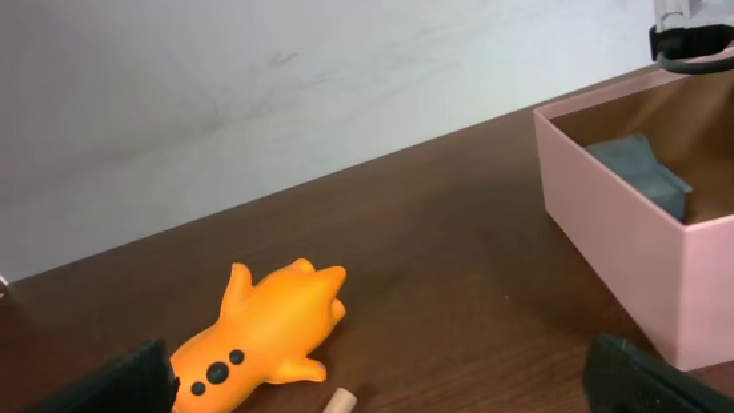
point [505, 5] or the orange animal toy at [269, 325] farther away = point [505, 5]
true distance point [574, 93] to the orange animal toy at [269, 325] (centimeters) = 53.6
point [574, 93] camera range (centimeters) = 60.9
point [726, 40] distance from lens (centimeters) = 26.9
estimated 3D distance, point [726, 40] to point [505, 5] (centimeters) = 32.9
